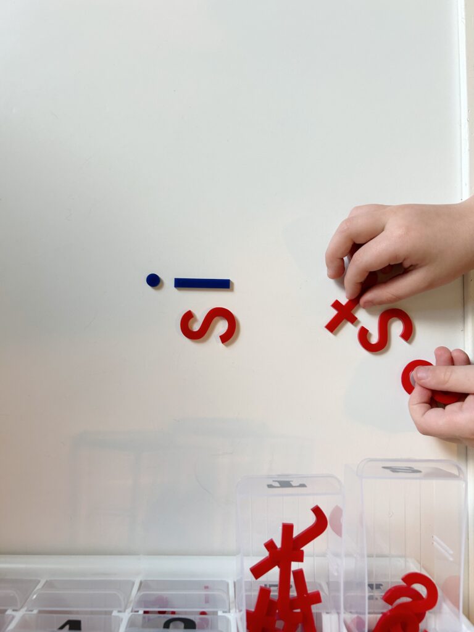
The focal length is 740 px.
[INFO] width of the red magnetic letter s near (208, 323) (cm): 2.0
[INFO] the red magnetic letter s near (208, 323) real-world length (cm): 3.0
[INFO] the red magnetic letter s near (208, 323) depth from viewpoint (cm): 40.7
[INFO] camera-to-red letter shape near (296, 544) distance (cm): 34.5
